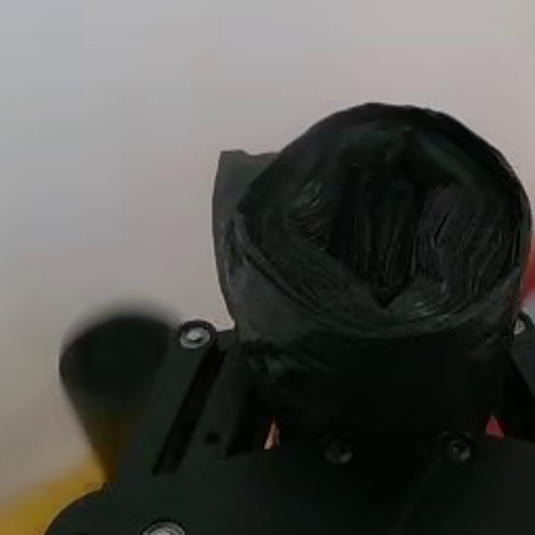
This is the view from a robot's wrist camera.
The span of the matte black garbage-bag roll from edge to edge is 4.8 centimetres.
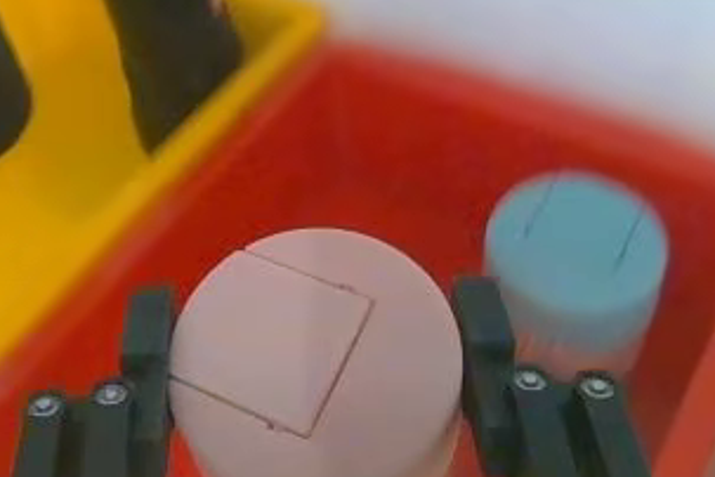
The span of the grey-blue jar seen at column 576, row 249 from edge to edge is 5.1 centimetres.
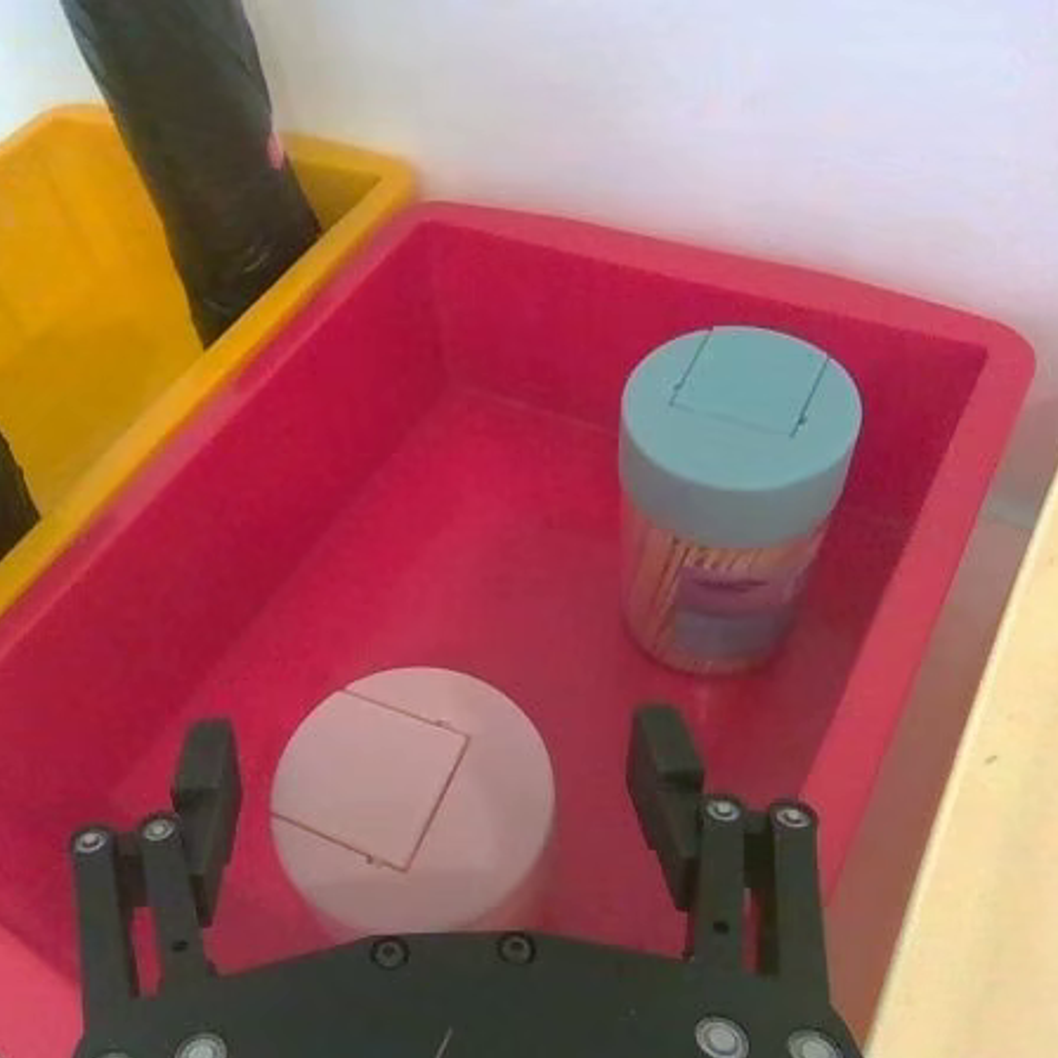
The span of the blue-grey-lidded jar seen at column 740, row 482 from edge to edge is 4.5 centimetres.
